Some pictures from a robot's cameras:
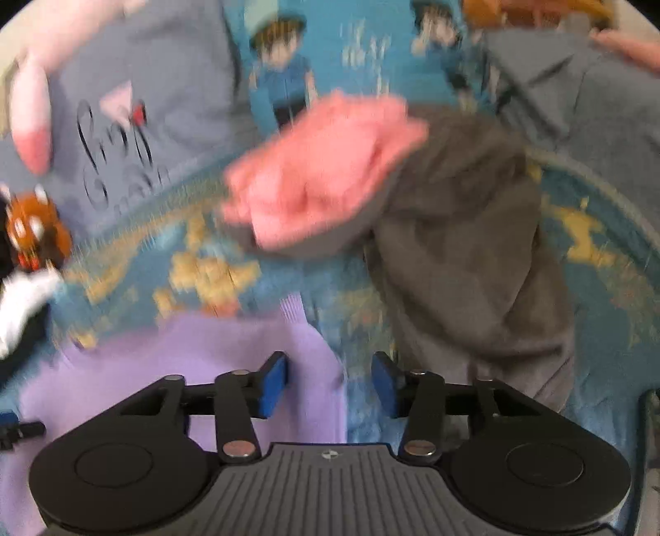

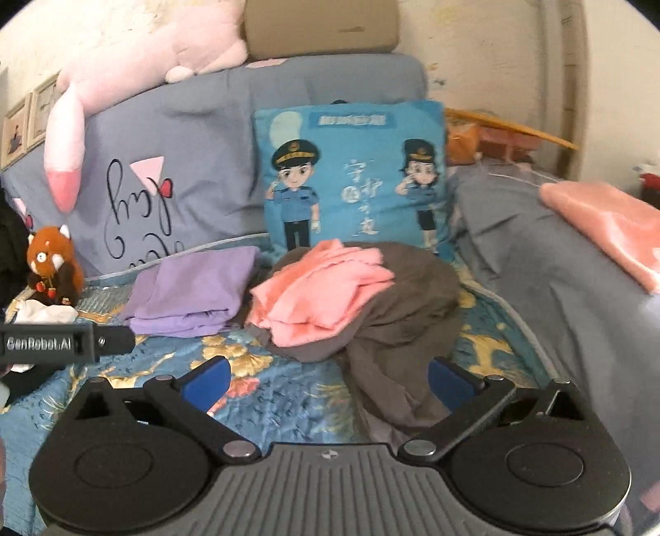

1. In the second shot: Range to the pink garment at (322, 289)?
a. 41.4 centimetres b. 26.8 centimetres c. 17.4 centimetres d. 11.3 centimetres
a
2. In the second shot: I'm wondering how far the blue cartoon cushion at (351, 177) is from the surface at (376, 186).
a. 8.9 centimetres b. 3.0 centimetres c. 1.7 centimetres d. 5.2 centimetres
d
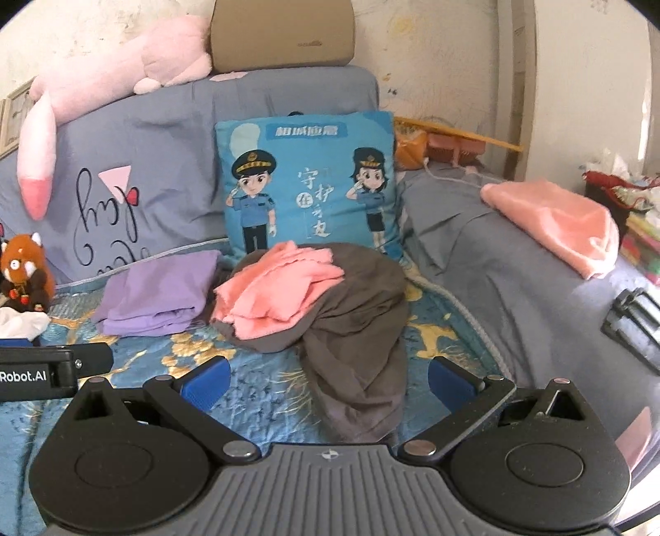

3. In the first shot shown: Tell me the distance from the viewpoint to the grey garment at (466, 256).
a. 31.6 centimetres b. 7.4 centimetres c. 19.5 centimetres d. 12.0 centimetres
c
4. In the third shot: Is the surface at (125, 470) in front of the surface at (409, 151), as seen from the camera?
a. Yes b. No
a
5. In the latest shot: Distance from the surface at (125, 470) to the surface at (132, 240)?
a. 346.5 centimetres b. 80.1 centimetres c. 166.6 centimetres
b
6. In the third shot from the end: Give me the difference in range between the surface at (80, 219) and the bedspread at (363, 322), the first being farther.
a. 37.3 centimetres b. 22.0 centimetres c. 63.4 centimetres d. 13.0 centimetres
a
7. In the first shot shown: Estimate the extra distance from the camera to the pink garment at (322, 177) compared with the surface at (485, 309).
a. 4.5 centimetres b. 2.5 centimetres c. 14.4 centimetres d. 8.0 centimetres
d
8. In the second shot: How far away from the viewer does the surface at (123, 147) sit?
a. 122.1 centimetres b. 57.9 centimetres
b
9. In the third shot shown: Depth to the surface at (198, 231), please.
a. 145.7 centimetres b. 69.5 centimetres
b
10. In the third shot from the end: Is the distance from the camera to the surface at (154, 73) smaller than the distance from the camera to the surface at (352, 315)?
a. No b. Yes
a
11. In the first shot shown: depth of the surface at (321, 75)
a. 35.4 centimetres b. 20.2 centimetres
a
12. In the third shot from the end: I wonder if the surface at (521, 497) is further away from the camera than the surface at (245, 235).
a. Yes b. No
b
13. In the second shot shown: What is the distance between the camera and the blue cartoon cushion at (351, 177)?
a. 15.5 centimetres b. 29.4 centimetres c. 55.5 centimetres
c
